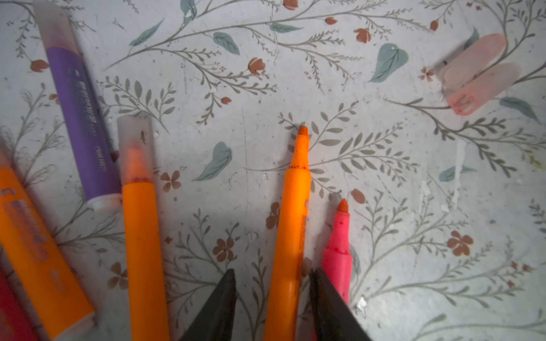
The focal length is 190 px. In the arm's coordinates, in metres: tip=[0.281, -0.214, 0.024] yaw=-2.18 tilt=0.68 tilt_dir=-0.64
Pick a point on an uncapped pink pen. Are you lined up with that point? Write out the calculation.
Uncapped pink pen: at (338, 245)
Where the gripper would land, going straight down: (273, 278)
Error right in the image ~ 0.034 m
Error up in the image ~ 0.014 m
Image right, in the arm's axes = (cos(yaw), sin(yaw)) = (cos(-2.18), sin(-2.18)) = (-0.572, -0.820)
Image up, in the arm's axes = (-sin(yaw), cos(yaw)) = (0.820, -0.572)
Move = error right * image right + error up * image up = 0.034 * (-0.572, -0.820) + 0.014 * (0.820, -0.572) = (-0.008, -0.036) m
New position = tip + move = (0.281, -0.214) + (-0.008, -0.036) = (0.273, -0.250) m
Distance to move = sqrt((-0.008)**2 + (-0.036)**2) = 0.037 m
Lined up (within 0.02 m)? 0.037 >= 0.02, so no
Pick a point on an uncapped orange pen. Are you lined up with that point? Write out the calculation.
Uncapped orange pen: at (292, 221)
Where the gripper would land, going straight down: (273, 278)
Error right in the image ~ 0.010 m
Error up in the image ~ 0.026 m
Image right, in the arm's axes = (cos(yaw), sin(yaw)) = (cos(-2.18), sin(-2.18)) = (-0.572, -0.820)
Image up, in the arm's axes = (-sin(yaw), cos(yaw)) = (0.820, -0.572)
Move = error right * image right + error up * image up = 0.010 * (-0.572, -0.820) + 0.026 * (0.820, -0.572) = (0.016, -0.023) m
New position = tip + move = (0.281, -0.214) + (0.016, -0.023) = (0.297, -0.237) m
Distance to move = sqrt(0.016**2 + (-0.023)**2) = 0.028 m
Lined up (within 0.02 m)? 0.028 >= 0.02, so no
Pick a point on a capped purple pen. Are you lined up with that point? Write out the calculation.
Capped purple pen: at (82, 118)
Where the gripper would land, going straight down: (273, 278)
Error right in the image ~ -0.107 m
Error up in the image ~ 0.079 m
Image right, in the arm's axes = (cos(yaw), sin(yaw)) = (cos(-2.18), sin(-2.18)) = (-0.572, -0.820)
Image up, in the arm's axes = (-sin(yaw), cos(yaw)) = (0.820, -0.572)
Move = error right * image right + error up * image up = -0.107 * (-0.572, -0.820) + 0.079 * (0.820, -0.572) = (0.126, 0.043) m
New position = tip + move = (0.281, -0.214) + (0.126, 0.043) = (0.407, -0.171) m
Distance to move = sqrt(0.126**2 + 0.043**2) = 0.133 m
Lined up (within 0.02 m)? 0.133 >= 0.02, so no
